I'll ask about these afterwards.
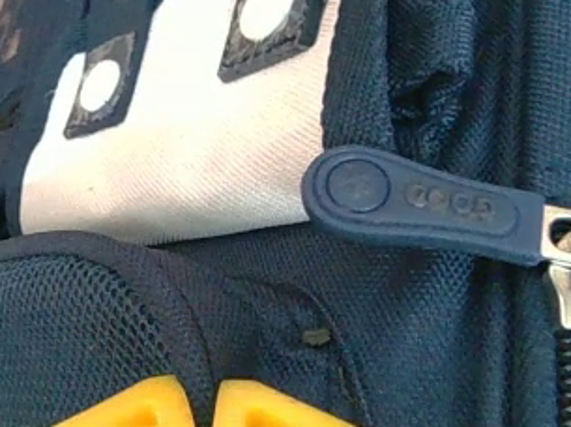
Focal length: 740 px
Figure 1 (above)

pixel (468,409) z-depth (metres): 0.107
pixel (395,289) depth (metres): 0.114
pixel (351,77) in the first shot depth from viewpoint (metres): 0.121
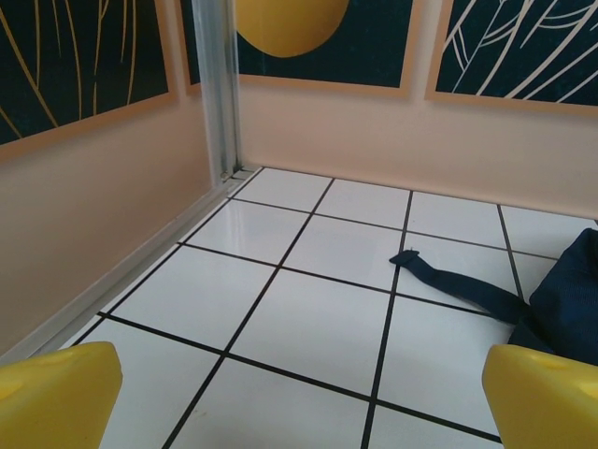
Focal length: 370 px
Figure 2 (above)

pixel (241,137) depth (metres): 0.542
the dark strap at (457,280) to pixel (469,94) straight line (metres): 0.239
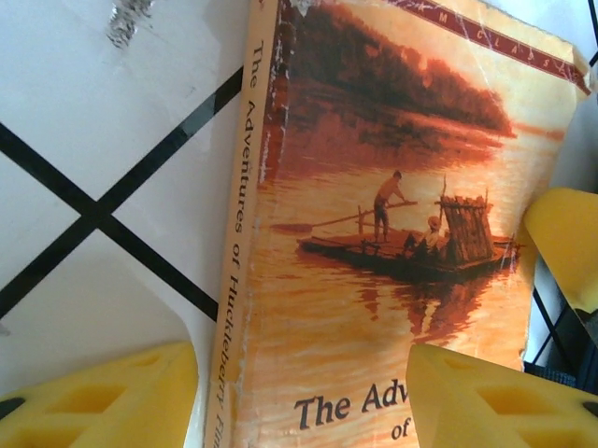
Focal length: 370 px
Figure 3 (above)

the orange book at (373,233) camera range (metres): 0.091
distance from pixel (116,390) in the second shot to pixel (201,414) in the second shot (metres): 0.135
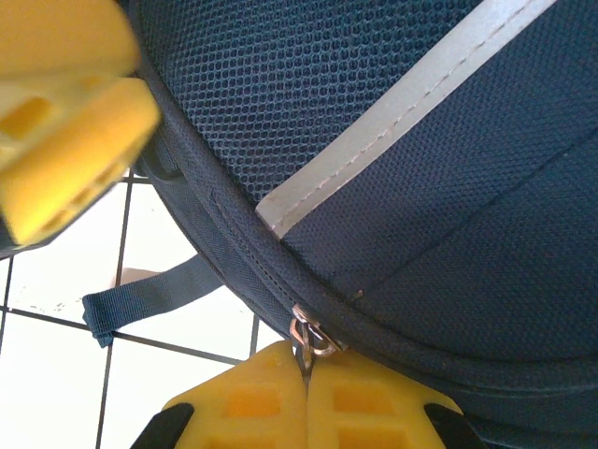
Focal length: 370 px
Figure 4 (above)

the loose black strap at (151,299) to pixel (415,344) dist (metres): 0.185
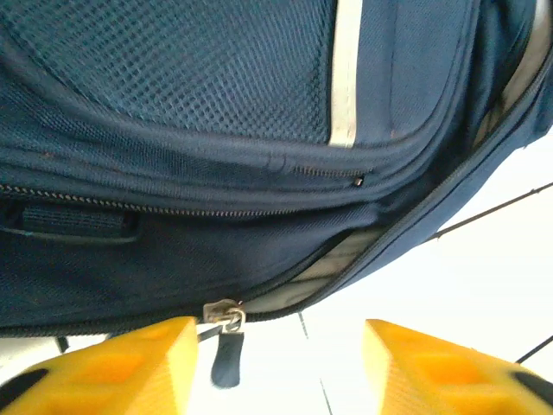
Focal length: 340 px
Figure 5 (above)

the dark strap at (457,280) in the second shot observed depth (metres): 0.303
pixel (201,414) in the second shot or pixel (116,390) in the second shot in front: pixel (116,390) in the second shot
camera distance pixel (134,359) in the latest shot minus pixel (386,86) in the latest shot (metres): -0.051
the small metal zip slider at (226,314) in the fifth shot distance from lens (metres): 0.120
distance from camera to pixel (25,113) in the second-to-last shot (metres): 0.068
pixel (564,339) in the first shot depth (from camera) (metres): 0.103
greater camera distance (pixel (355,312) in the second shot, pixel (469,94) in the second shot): pixel (469,94) in the second shot
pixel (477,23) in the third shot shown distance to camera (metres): 0.094
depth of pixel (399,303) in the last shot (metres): 0.192
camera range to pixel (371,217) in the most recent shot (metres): 0.148
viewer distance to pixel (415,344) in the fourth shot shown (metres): 0.077
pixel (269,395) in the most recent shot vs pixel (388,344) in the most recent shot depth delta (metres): 0.087
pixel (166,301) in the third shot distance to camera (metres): 0.088
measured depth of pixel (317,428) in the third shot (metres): 0.093
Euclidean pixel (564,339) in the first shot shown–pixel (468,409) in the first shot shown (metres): 0.016
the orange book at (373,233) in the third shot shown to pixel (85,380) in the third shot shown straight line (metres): 0.069
